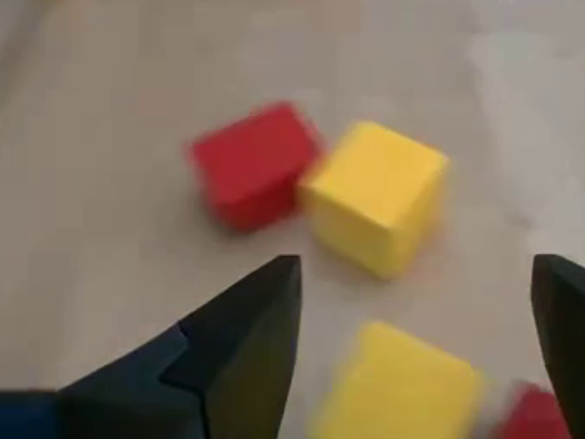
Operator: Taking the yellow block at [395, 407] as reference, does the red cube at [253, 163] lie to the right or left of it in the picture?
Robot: left
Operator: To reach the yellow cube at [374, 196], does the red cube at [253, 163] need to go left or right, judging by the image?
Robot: right
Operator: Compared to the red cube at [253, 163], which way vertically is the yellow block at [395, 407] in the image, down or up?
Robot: down
